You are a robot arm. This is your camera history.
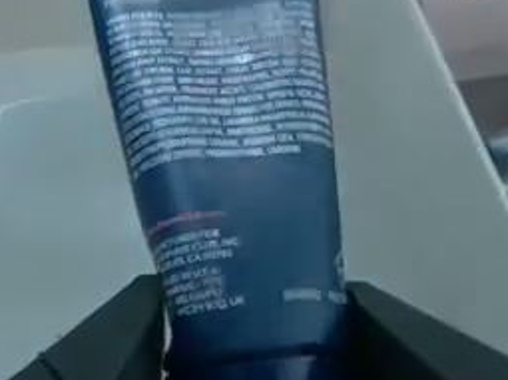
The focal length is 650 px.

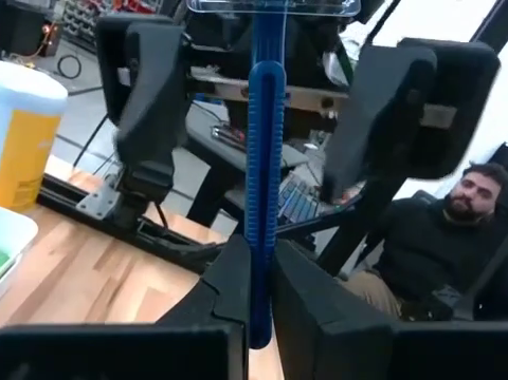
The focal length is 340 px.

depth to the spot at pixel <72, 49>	4.568 m
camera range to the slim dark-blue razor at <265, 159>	0.092 m
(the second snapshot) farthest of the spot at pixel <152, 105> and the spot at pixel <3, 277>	The spot at pixel <3, 277>
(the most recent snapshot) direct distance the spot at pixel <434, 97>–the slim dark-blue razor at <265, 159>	0.106 m
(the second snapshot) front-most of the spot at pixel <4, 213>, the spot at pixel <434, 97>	The spot at pixel <434, 97>
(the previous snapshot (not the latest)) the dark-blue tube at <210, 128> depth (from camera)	0.093 m
